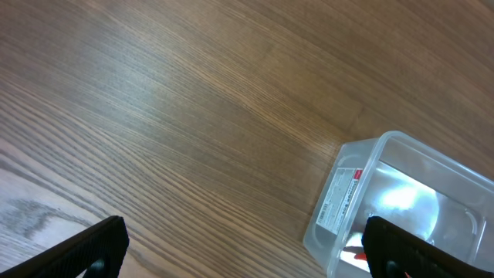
1. Lateral offset, tool tip to the container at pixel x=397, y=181? (in centimetres)
23.0 right
2. Do you know how far the fingertips are from the white label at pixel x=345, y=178? (in centimetres) Digits only.
24.4
3. How much does the wrist need to advance for the fingertips to be even with the container? (in centimetres) Digits only.
24.4
